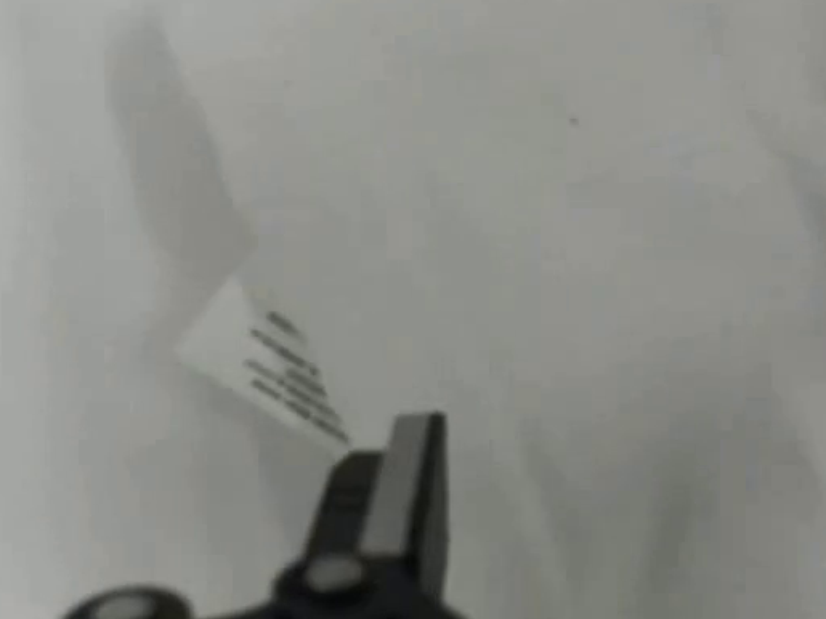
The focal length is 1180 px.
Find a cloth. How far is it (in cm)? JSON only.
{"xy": [687, 125], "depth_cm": 21.0}
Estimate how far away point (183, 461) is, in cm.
23.6
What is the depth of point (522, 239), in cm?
21.7
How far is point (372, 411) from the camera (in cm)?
22.6
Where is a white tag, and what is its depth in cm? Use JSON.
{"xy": [244, 345], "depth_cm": 22.6}
